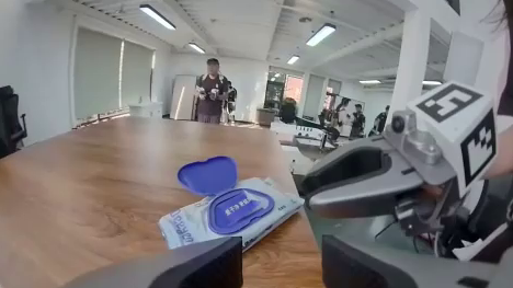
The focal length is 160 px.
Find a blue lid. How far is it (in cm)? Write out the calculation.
Location: (208, 177)
Endpoints: (182, 184), (237, 170)
Size in the image = sqrt((237 - 182)^2 + (184 - 170)^2) = 57 px
Actual size ≈ 9.9 cm
Distance = focal length * actual size / size in the image = 160 * 9.9 / 57 = 27.8 cm
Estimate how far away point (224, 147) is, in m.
0.580
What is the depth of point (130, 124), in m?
0.665
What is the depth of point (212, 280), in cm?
7.1
